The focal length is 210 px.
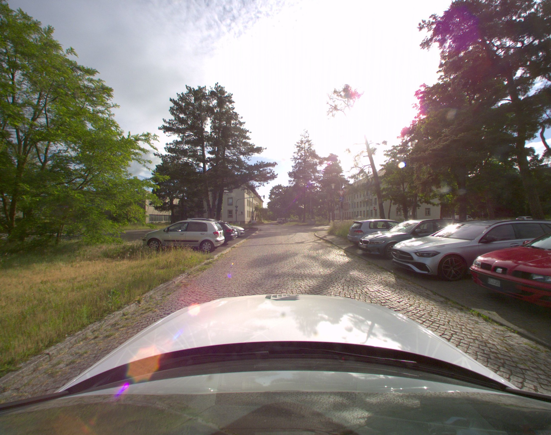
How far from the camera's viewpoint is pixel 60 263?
667 centimetres

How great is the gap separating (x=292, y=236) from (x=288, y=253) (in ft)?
29.2

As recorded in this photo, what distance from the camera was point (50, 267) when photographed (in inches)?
245

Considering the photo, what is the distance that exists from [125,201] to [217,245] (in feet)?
15.5

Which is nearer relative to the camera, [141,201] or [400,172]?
[141,201]

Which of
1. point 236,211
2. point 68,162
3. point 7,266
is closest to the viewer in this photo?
point 7,266

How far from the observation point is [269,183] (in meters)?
30.0

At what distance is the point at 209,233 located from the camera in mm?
9851

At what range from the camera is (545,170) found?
1072 cm

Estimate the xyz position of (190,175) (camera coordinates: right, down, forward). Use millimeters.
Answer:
(-11567, -5268, 26749)

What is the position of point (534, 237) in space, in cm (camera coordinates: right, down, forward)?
(547, 44, 441)

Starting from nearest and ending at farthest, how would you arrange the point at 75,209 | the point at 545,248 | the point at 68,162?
the point at 545,248 < the point at 75,209 < the point at 68,162

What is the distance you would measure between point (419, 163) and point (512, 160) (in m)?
3.70

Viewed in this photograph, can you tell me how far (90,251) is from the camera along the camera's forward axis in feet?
26.4

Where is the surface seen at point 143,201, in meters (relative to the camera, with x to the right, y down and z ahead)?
(-6.70, -0.70, 10.20)

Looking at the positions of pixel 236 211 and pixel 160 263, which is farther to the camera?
pixel 236 211

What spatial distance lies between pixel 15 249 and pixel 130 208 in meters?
3.71

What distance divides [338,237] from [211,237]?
9526mm

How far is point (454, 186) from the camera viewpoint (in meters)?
23.1

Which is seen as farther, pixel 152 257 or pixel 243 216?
pixel 243 216

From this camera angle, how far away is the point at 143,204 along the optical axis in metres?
10.0

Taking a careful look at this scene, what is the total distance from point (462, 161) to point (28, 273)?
17.0 m

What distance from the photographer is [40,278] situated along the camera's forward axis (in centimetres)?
524
